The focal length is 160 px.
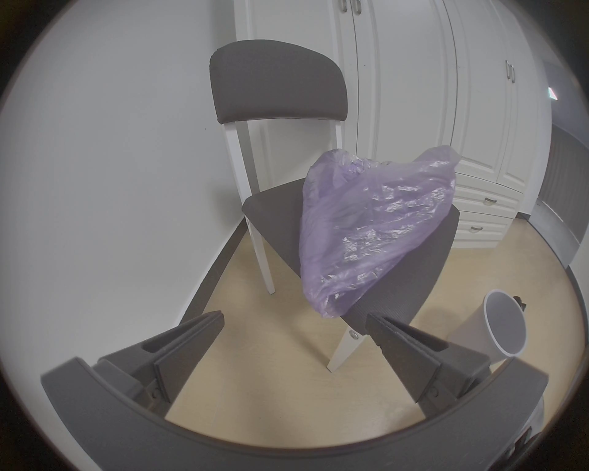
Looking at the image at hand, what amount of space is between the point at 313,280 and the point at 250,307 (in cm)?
57.0

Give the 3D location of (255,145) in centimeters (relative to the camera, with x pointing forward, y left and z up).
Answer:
(55.7, 14.9, 35.3)

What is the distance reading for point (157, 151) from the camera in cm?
36.5

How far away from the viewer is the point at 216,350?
46.1 centimetres

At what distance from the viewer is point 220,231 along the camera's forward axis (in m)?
0.757

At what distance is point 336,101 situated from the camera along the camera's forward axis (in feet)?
1.198

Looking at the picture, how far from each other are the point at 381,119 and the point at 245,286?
2.832 feet

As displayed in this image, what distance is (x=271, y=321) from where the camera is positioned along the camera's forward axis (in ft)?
1.801

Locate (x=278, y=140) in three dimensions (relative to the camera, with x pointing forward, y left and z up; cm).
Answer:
(53.7, 5.9, 35.6)

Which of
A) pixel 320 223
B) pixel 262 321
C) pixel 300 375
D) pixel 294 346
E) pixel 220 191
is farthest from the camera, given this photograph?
pixel 220 191

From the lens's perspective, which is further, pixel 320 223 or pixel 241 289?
pixel 241 289

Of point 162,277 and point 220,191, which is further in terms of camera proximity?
point 220,191

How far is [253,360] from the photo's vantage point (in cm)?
43.6

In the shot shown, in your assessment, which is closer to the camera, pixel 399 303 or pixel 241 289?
pixel 399 303

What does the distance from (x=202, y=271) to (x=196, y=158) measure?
0.477 metres

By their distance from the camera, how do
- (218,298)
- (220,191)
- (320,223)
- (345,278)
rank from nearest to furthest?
(345,278) < (320,223) < (218,298) < (220,191)

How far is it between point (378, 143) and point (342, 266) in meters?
0.578

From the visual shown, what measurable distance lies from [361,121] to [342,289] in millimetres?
584

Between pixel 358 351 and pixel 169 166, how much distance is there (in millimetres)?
883

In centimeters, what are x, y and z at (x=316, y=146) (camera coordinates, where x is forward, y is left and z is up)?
(53.0, -8.2, 32.9)

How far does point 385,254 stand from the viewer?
0.125 m

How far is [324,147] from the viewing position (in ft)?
1.740

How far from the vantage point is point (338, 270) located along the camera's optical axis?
0.411 ft
